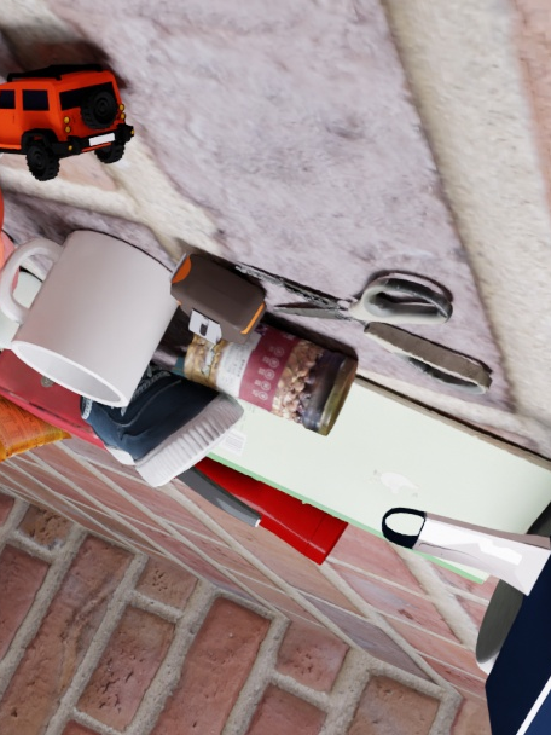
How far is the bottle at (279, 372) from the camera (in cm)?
75.0
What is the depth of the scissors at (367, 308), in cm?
64.7
